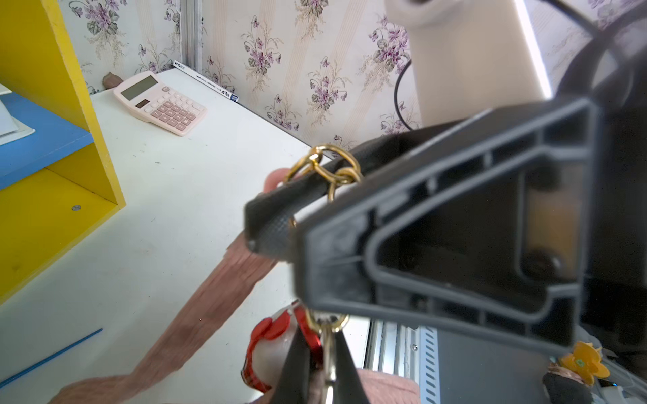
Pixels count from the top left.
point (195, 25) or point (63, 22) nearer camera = Point (63, 22)
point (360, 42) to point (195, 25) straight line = 18.5 in
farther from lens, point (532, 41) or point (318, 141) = Point (318, 141)
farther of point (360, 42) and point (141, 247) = Point (360, 42)
